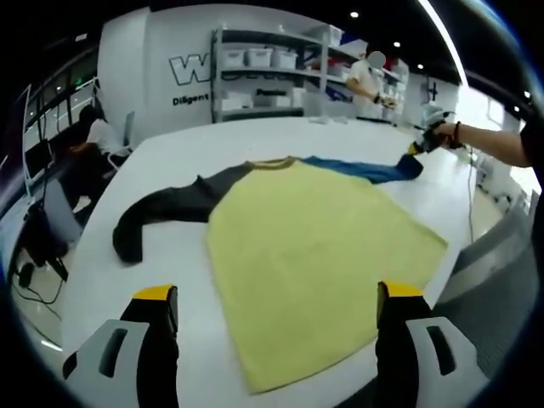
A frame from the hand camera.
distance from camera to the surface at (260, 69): 6 ft
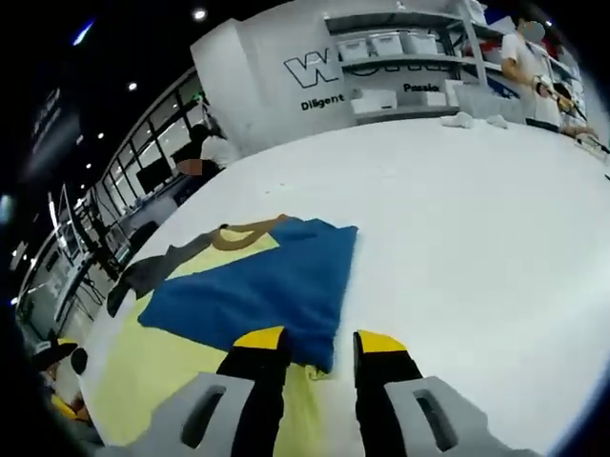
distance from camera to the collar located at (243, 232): 1 ft
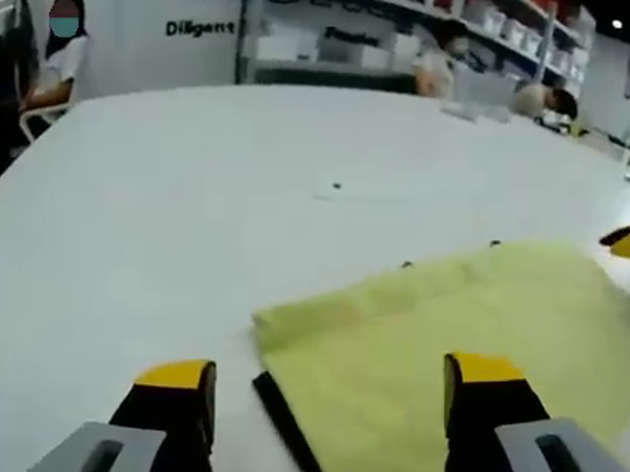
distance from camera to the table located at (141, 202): 1 ft
